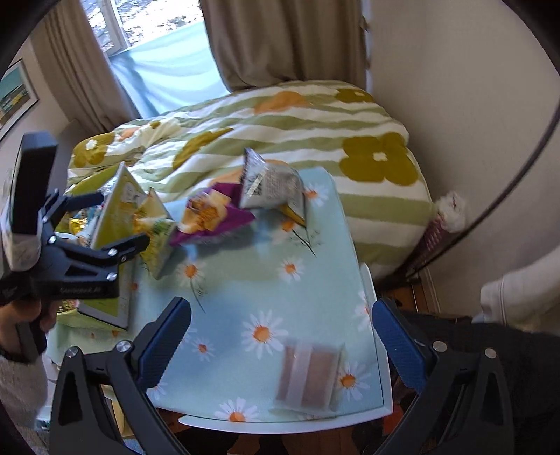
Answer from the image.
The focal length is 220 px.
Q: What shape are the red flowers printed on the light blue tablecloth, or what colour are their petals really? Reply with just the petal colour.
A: White
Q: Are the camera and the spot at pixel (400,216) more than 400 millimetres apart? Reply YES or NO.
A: YES
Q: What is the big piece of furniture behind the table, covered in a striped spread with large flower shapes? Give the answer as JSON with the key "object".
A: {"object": "bed"}
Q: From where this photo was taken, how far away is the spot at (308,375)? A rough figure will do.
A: around 208 millimetres
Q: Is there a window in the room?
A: Yes, there is a window at the top left.
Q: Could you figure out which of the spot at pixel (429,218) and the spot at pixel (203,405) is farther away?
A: the spot at pixel (429,218)
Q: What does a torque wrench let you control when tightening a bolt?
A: How tightly it's turned
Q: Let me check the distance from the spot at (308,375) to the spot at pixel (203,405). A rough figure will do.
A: around 160 millimetres
